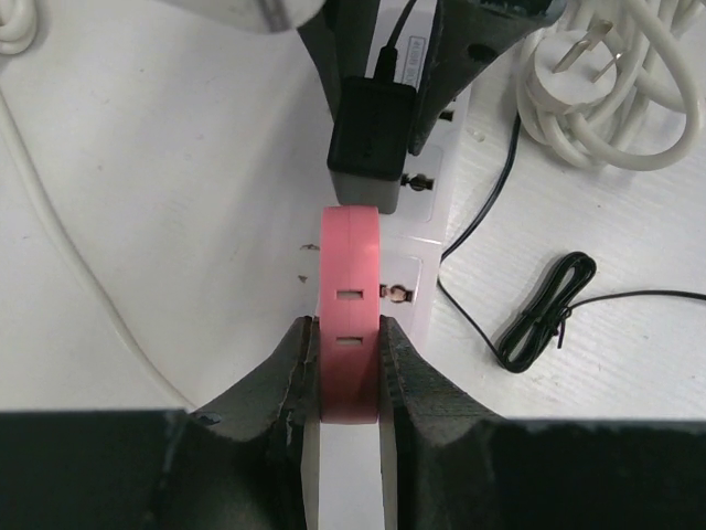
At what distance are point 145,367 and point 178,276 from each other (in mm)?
47

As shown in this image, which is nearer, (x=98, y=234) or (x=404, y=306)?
(x=404, y=306)

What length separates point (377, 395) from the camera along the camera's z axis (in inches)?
5.02

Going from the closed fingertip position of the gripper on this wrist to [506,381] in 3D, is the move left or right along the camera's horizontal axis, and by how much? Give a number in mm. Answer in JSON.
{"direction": "right", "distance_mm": 73}

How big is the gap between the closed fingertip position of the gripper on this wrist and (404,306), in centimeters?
6.4

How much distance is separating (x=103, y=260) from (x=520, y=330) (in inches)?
8.21

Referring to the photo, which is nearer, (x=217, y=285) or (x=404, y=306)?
(x=404, y=306)

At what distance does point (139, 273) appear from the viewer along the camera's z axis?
24.2 centimetres

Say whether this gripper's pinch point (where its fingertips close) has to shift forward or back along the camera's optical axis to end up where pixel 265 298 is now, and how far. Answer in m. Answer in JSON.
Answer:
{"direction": "forward", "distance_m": 0.087}

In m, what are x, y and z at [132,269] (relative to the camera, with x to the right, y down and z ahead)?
(-0.111, 0.003, 0.242)

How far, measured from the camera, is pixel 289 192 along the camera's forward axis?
0.792ft

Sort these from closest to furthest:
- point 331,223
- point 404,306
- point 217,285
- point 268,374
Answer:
point 268,374
point 331,223
point 404,306
point 217,285

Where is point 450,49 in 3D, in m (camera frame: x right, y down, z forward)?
(0.025, -0.055, 0.122)

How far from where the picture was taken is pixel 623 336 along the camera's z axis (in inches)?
8.81

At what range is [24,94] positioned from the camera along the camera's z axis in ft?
0.84

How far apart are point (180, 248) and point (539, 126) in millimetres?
186

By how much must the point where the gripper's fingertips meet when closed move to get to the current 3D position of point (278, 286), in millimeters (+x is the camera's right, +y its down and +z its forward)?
(-37, -9, 88)

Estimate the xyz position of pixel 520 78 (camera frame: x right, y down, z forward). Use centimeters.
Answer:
(7.8, -8.7, 22.3)

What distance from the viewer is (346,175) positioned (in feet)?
0.54

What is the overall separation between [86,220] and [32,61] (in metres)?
0.09

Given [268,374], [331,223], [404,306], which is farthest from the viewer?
[404,306]

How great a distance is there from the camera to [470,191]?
0.24 m

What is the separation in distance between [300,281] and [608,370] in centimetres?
15.3

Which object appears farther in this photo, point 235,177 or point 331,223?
point 235,177

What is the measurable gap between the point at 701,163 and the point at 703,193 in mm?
15

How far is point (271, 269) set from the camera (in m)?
0.24

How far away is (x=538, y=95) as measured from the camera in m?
0.19
